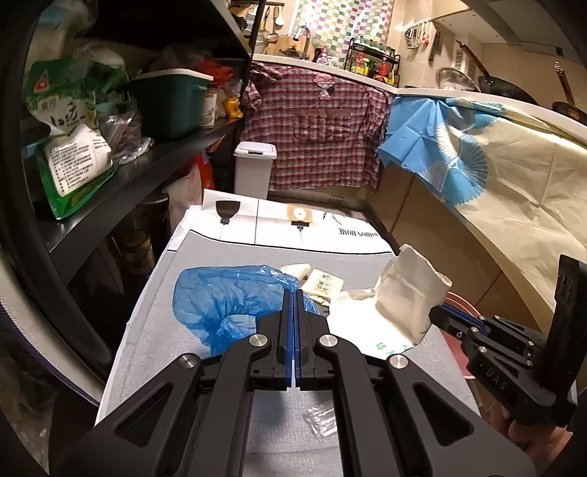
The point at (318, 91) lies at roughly 0.978 m from the camera.
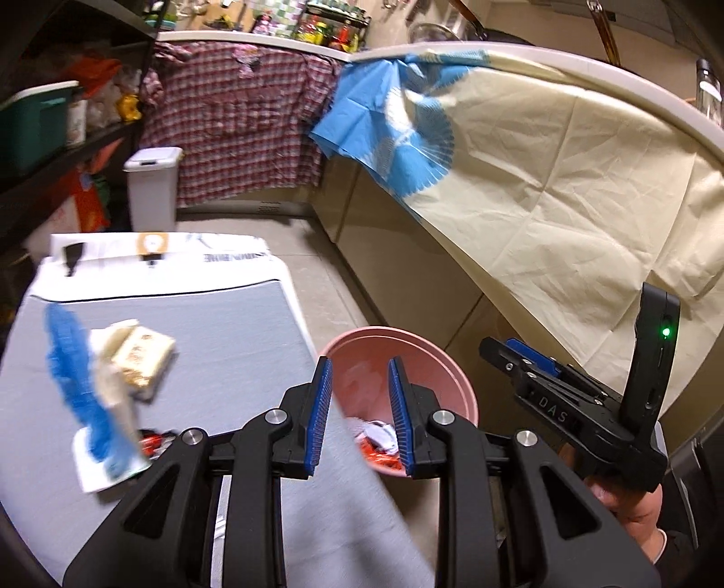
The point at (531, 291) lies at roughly 0.330 m from the camera.
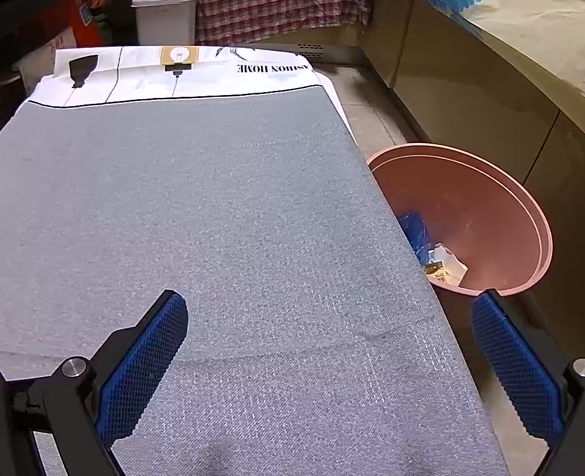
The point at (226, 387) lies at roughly 0.200 m from the camera.
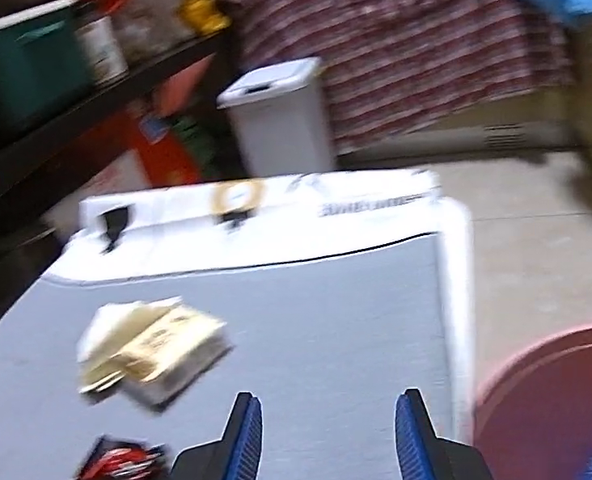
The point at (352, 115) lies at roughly 1.228 m from the camera.
